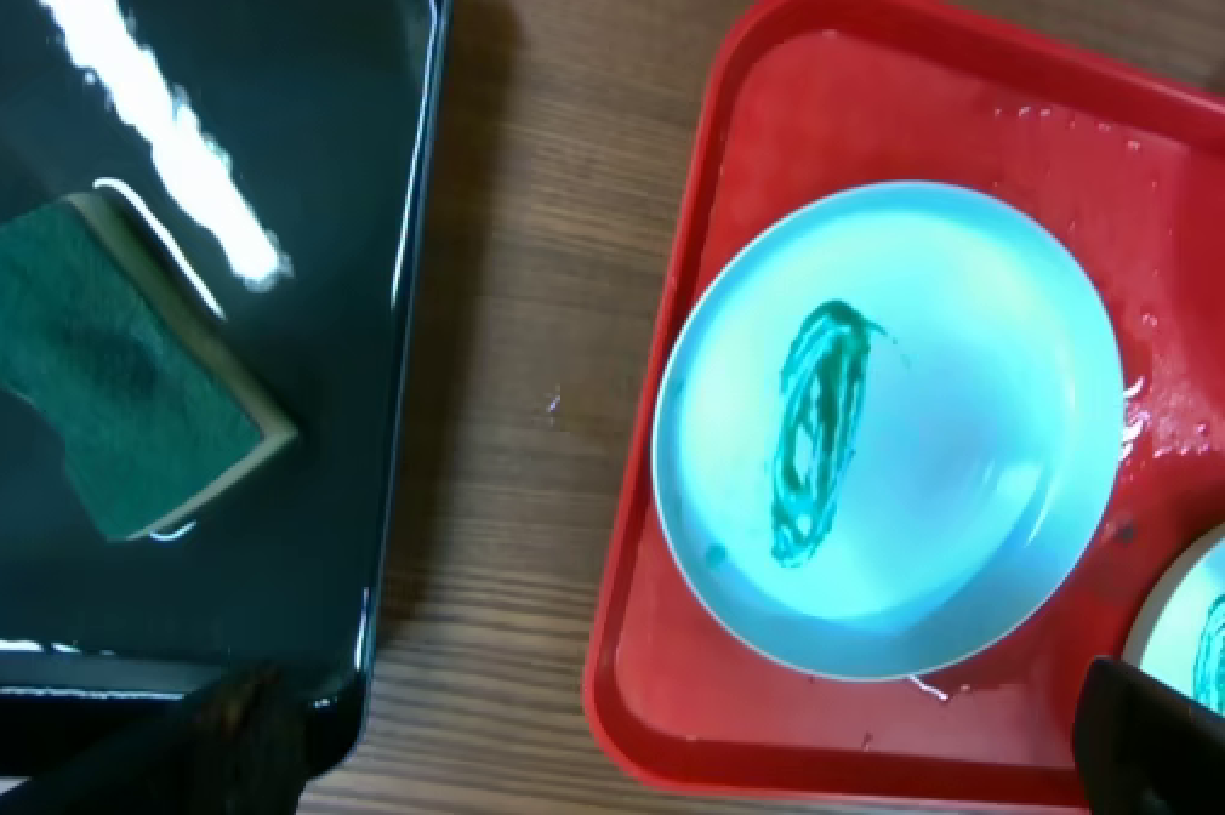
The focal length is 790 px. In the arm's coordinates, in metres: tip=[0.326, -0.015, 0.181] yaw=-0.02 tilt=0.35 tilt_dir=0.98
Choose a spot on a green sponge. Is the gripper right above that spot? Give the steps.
Green sponge: pixel (47, 304)
Going straight down, the gripper lands at: (583, 431)
Offset right in the picture: about -0.148 m
Offset up in the picture: about 0.046 m
Picture right, in the arm's axes = (cos(yaw), sin(yaw)) = (cos(-0.02), sin(-0.02)) = (1.000, -0.020)
Picture up, in the arm's axes = (-sin(yaw), cos(yaw)) = (0.020, 1.000)
Move = offset right * picture right + offset up * picture up = -0.148 * (1.000, -0.020) + 0.046 * (0.020, 1.000) = (-0.147, 0.049) m
Target = tip + move = (0.326, -0.015) + (-0.147, 0.049) = (0.179, 0.034) m
Length of the move = sqrt((-0.147)^2 + 0.049^2) = 0.155 m
Lined up (within 0.02 m)? 0.155 >= 0.02, so no
